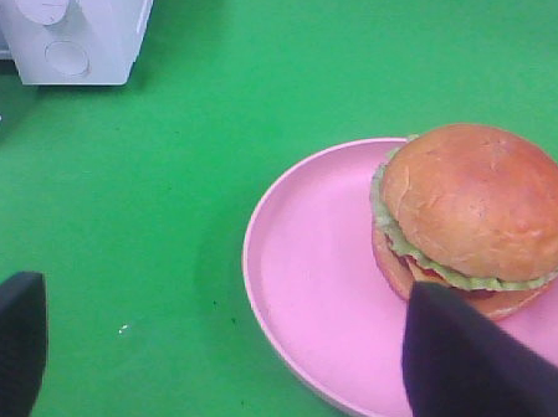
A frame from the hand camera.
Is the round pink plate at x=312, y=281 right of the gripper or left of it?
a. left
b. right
b

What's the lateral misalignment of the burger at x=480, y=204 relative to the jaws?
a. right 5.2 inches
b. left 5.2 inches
a

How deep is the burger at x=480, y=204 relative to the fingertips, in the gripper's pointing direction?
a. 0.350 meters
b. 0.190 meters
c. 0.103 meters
b

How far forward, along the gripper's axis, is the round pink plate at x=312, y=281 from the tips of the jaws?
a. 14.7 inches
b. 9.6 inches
b

